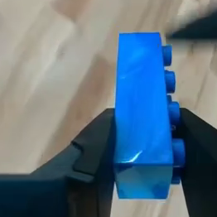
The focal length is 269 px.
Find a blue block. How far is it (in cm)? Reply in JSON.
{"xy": [140, 166], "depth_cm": 8.3}
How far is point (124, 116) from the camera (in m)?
0.09
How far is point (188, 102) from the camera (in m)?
0.41
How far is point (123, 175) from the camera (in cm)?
8.6
